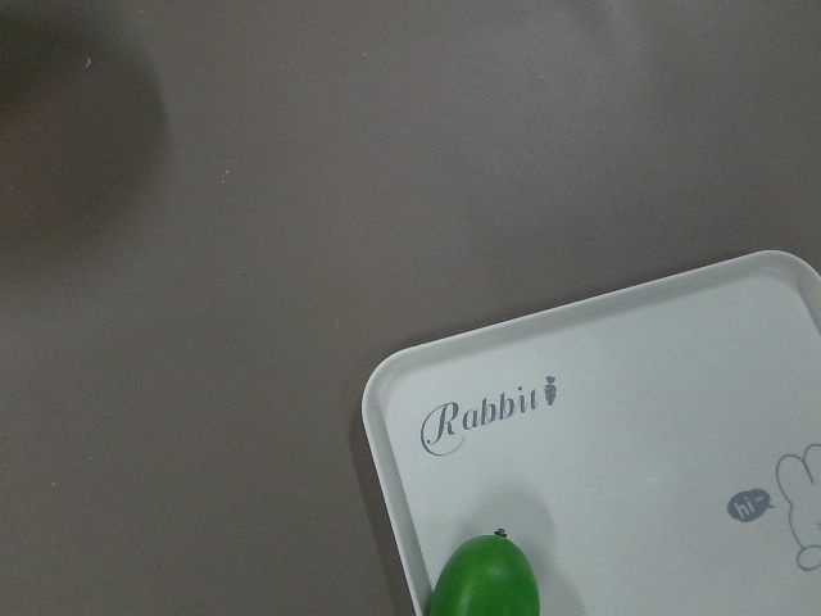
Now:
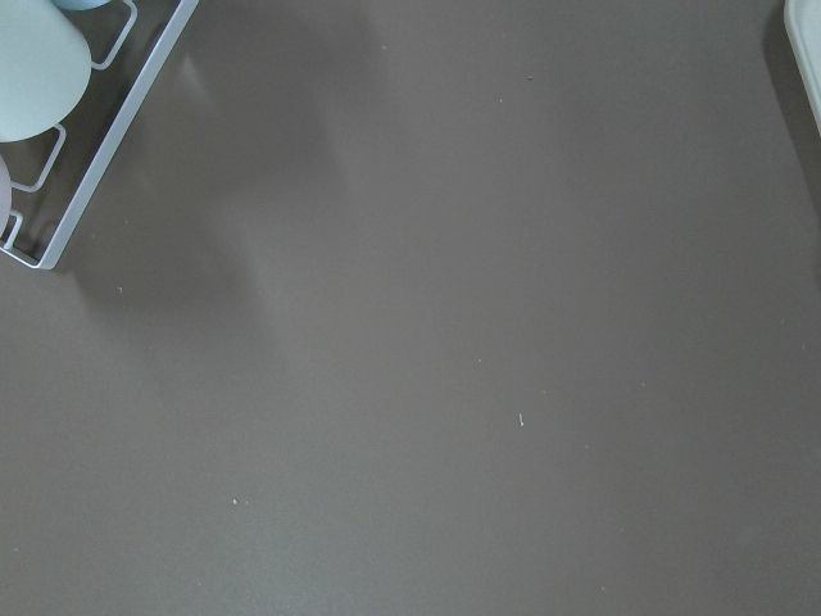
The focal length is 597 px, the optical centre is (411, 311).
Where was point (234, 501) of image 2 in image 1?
out of view
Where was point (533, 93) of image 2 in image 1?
[91, 478]
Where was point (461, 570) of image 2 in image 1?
out of view
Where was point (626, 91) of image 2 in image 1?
[197, 482]
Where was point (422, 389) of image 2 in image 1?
out of view
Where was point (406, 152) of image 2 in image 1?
out of view
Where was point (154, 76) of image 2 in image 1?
out of view
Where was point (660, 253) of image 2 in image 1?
out of view
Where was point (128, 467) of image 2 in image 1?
out of view
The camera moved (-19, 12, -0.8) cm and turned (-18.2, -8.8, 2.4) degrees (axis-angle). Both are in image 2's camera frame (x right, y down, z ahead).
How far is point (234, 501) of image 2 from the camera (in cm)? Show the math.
Same point in image 1: out of view, so can't triangulate
Estimated depth ≈ 38.0 cm
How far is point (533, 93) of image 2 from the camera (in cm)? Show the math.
Same point in image 1: (91, 478)
Lens distortion: small
With the camera's turn undone = (91, 478) rotated by (18.2, 8.8, -2.4) degrees = (213, 290)
Shift in x = 213 - 533 = -320 px
Pixels from centre = 213 - 411 = -198 px
Depth = (focal length · move right - pixels from centre · move ahead) / shift = (597 · (-19) - (-198) · (-0.8)) / (-320) = (-11343 - 158.4) / (-320) = -11501.4 / (-320) = 35.9 cm
